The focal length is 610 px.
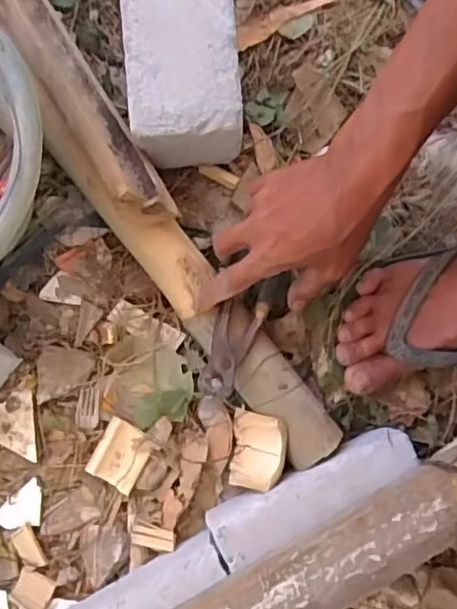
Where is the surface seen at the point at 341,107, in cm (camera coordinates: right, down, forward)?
(11.7, -20.4, 63.2)

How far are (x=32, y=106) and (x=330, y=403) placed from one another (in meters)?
0.369

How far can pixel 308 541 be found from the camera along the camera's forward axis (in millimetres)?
459

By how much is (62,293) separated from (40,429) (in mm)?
134

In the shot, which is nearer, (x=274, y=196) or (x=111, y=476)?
(x=274, y=196)

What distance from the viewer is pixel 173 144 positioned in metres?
0.547

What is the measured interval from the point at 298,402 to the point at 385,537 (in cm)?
13.6

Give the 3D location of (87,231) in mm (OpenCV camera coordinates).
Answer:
(-140, -73, 604)

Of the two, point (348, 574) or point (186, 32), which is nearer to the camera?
point (348, 574)

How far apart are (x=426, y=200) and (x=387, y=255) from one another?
0.257 ft

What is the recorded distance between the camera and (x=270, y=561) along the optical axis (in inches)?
17.87

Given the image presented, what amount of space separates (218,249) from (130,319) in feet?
0.421

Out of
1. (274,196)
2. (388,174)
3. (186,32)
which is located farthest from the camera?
(186,32)

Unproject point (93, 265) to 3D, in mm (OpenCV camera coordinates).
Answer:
(-136, -39, 613)

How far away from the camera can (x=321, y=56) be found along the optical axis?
64.3 cm

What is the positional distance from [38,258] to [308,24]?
367 millimetres

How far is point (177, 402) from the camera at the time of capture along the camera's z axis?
1.903 feet

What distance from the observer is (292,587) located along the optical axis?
448 millimetres

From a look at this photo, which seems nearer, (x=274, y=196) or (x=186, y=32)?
(x=274, y=196)

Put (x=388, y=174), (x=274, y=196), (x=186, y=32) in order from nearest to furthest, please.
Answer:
1. (x=388, y=174)
2. (x=274, y=196)
3. (x=186, y=32)

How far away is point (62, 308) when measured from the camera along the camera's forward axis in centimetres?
61.1

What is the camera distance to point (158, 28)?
535 mm

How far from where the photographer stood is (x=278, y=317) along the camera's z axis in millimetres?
587
